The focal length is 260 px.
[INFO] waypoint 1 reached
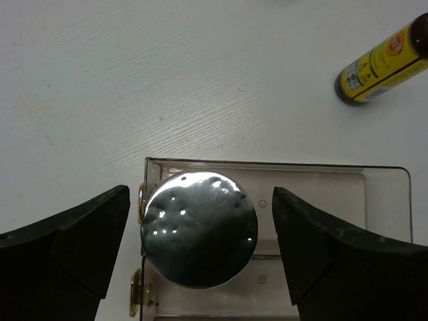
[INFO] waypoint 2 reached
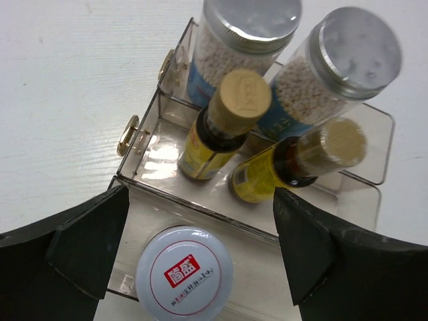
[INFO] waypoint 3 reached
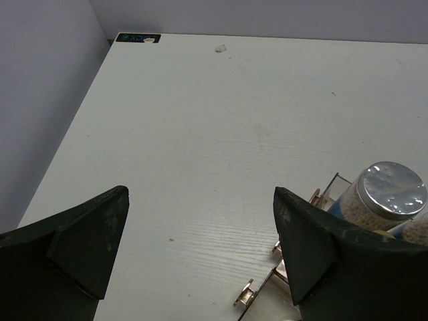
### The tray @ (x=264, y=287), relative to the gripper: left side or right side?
right

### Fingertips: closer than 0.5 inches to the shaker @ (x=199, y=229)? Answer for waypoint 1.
no

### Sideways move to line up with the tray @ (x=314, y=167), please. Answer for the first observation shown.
right by 5 inches

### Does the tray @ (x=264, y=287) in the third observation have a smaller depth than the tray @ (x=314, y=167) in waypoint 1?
no

